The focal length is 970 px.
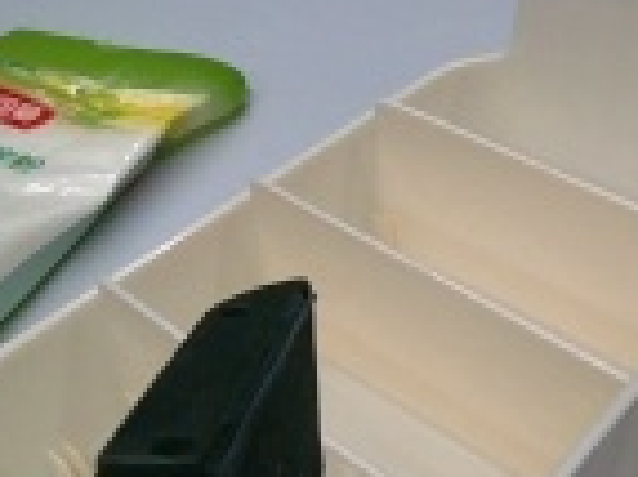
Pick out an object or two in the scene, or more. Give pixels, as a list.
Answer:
- bin [595,167]

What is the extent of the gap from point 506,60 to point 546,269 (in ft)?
0.271

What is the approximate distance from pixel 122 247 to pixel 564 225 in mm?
161

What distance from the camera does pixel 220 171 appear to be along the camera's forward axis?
38.4 centimetres

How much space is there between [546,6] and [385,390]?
5.24 inches

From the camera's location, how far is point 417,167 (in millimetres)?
300

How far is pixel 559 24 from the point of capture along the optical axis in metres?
0.306

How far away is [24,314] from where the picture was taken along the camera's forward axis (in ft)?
1.093

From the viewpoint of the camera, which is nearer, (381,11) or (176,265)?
(176,265)

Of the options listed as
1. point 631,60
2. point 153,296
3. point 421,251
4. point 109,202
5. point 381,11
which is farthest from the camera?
point 381,11

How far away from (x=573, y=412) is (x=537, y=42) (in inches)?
5.62

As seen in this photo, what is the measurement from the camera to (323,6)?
482 millimetres

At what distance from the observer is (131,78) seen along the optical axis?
0.408m

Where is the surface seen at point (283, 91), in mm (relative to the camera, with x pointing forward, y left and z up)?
(424, 13, 62)

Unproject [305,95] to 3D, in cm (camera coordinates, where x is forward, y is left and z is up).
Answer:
(42.1, 0.4, 6.0)

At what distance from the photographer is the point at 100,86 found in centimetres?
40.5

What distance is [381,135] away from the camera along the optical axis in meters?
0.305

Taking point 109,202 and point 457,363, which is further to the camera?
point 109,202
